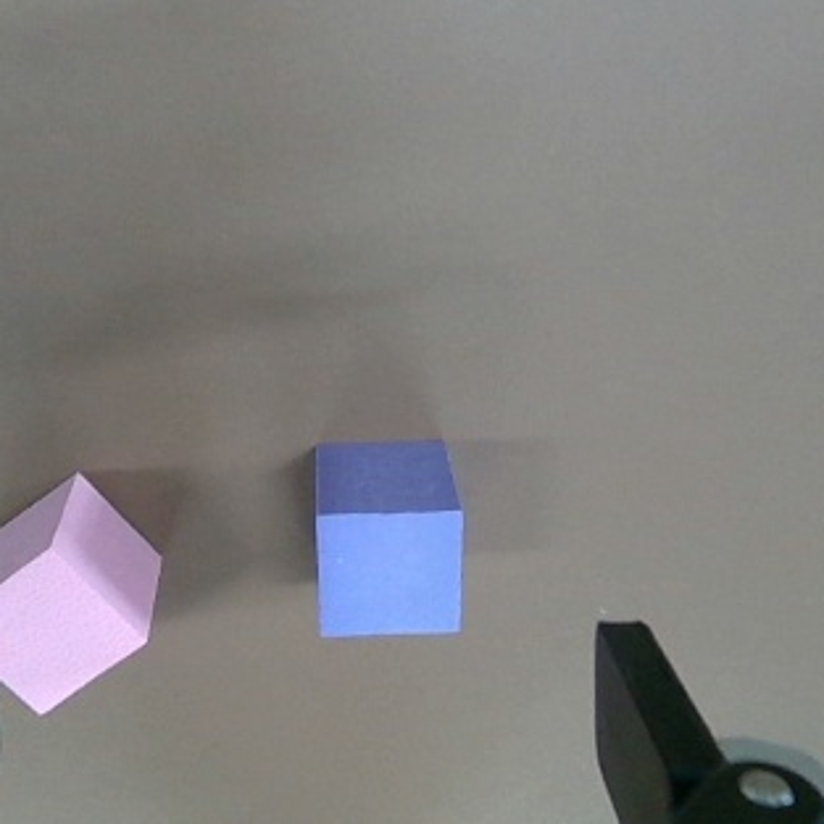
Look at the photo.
How far does the pink block seen at (61, 585) sit from the purple block seen at (390, 512)?
=> 13.6 centimetres
Wider than 12 centimetres? I mean the purple block seen at (390, 512). (Y/N)
=> N
How far away from the viewer does the pink block seen at (61, 585) sit?
=> 41.0 centimetres
Can you tell how far the purple block seen at (390, 512) is from the camera?
=> 41.3 centimetres
